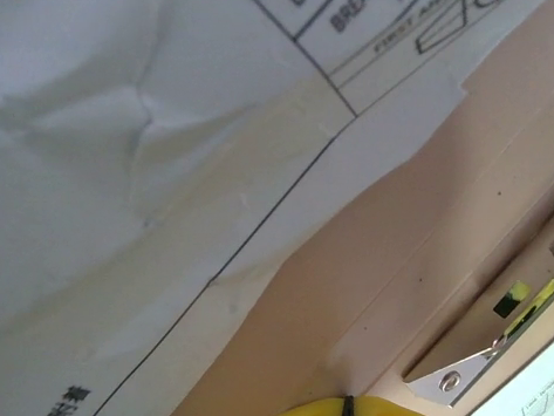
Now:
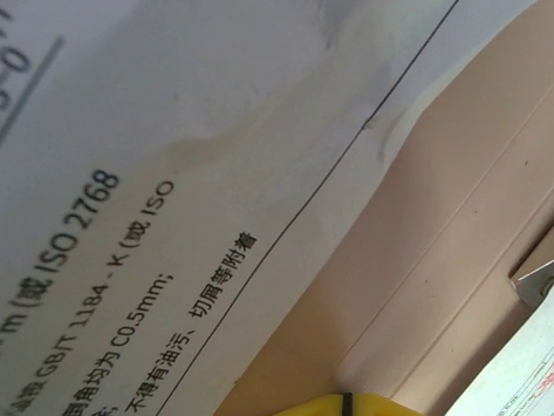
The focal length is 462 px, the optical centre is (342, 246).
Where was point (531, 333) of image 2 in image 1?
out of view
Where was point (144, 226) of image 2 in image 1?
out of view
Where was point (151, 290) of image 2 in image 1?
out of view
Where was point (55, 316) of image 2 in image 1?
out of view
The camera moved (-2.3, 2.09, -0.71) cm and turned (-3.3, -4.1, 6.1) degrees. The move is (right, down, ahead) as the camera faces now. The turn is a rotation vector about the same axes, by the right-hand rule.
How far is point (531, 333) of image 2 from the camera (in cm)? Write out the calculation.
Same point in image 1: out of view, so can't triangulate
Depth by eye ≈ 13.3 cm
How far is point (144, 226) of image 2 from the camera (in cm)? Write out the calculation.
Same point in image 1: out of view, so can't triangulate
Depth by eye ≈ 5.5 cm
